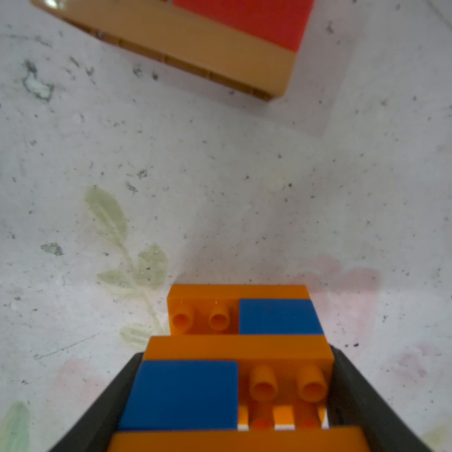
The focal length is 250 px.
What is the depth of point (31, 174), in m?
0.105
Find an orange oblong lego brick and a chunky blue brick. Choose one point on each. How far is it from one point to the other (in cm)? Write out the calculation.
Orange oblong lego brick: at (341, 438), depth ≈ 6.0 cm
Chunky blue brick: at (183, 396), depth ≈ 7.2 cm
Gap across the image ≈ 4.0 cm
Depth gap = 7.2 − 6.0 = 1.2 cm
Straight-line distance = √(gap across the image² + depth gap²) = √(4.0² + 1.2²) = 4.2 cm
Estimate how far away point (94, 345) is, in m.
0.135
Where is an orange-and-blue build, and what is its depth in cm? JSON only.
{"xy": [231, 388], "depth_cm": 7.4}
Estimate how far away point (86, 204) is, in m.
0.109
